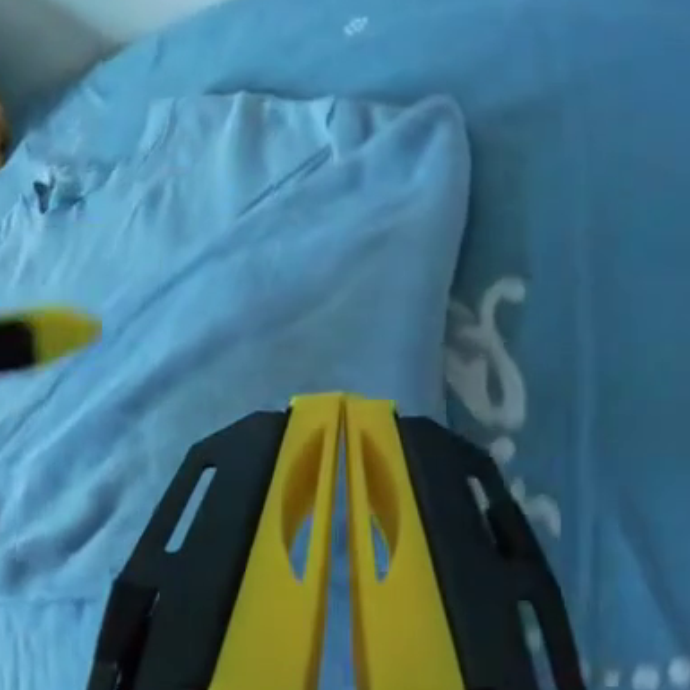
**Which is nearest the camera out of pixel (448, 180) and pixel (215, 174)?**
Pixel (448, 180)

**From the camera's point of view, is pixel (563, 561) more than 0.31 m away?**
No

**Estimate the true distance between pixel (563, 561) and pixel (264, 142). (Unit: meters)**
About 0.357 m

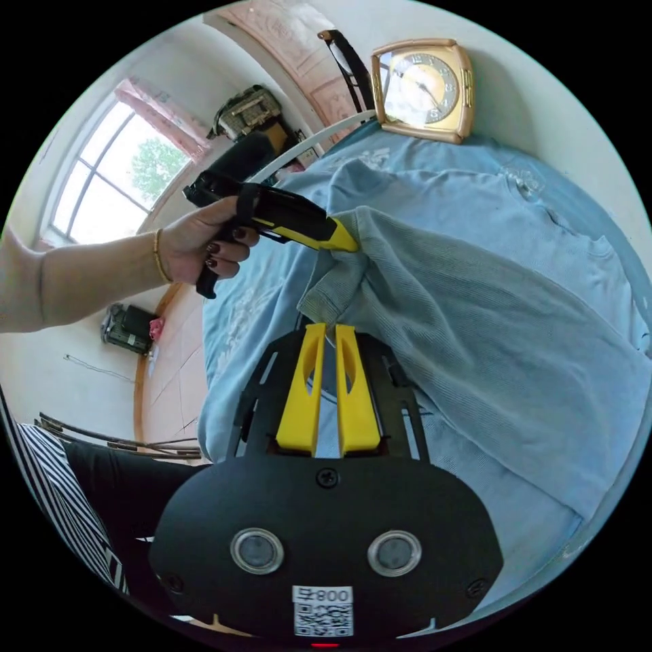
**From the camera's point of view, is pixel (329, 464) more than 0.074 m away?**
No

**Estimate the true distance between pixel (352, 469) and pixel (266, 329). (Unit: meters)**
About 0.363 m

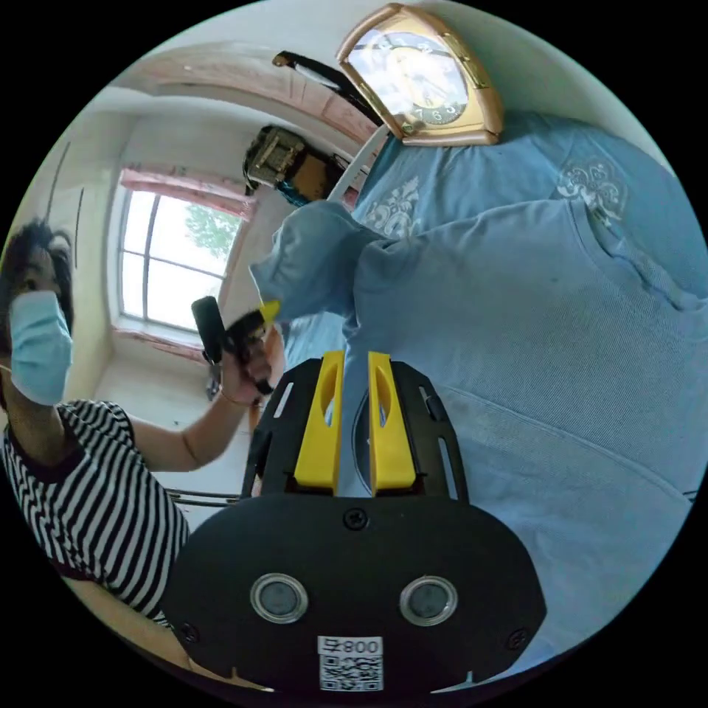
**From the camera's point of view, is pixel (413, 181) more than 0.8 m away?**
No

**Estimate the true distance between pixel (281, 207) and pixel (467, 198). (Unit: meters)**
About 2.752 m

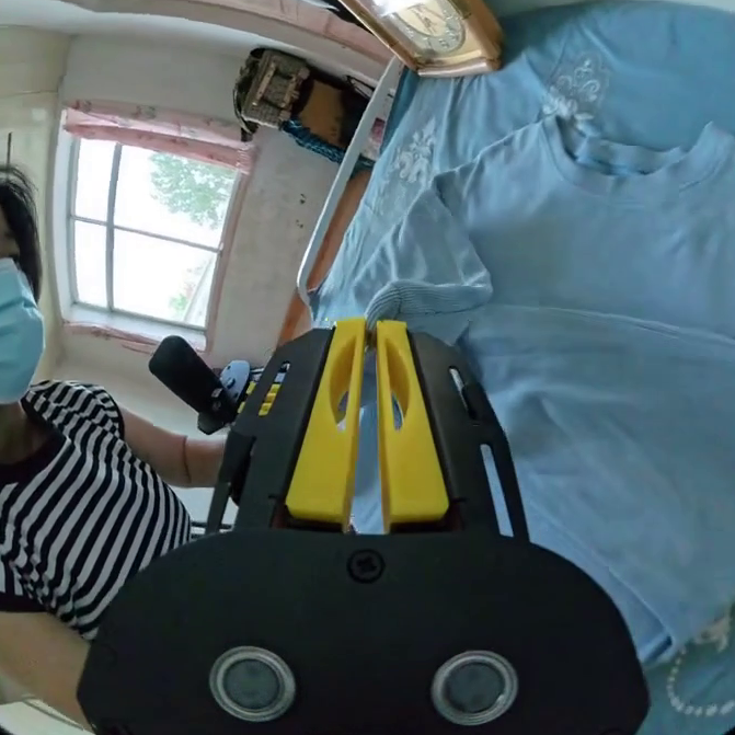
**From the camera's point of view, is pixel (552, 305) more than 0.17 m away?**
Yes

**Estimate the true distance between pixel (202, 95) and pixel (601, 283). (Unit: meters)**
About 3.332 m

